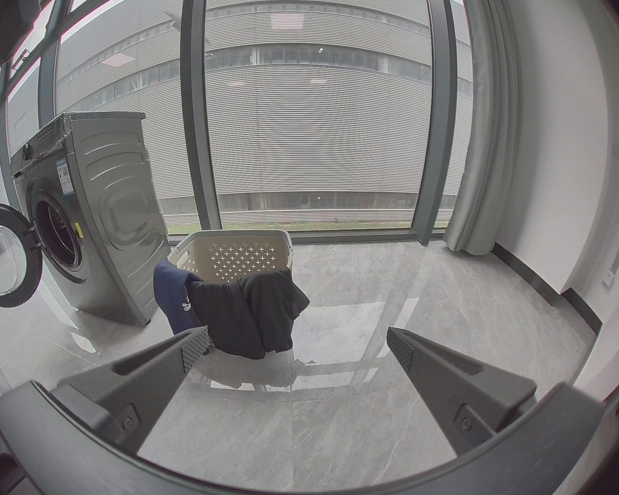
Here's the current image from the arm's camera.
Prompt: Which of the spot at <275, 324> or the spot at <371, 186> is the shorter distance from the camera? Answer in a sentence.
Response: The spot at <275, 324> is nearer the lens.

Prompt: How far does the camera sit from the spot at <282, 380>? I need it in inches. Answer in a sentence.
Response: I'd estimate 21.6 inches.

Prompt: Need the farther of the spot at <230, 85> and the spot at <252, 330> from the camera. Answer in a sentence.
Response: My answer is the spot at <230, 85>.

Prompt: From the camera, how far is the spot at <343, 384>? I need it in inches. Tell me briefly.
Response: Maybe 21.5 inches.

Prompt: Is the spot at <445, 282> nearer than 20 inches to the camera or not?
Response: No

